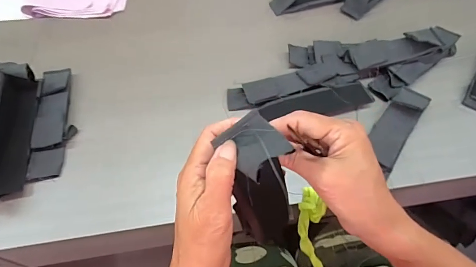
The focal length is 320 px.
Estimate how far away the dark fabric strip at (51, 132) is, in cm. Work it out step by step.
Edge pixels: (63, 69), (47, 179)
Physical size ≈ 17.5 cm
Size in the image = sqrt((63 - 47)^2 + (179 - 69)^2) = 111 px
Distance from the camera = focal length * physical size / size in the image = 320 * 17.5 / 111 = 50.5 cm
